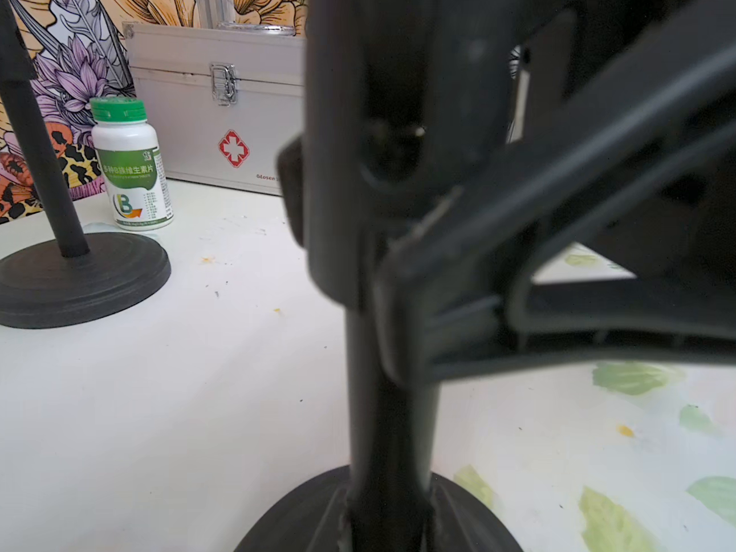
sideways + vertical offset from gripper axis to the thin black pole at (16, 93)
0.224 m to the left and 0.084 m up.
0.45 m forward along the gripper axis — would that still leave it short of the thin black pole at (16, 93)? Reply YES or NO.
NO.
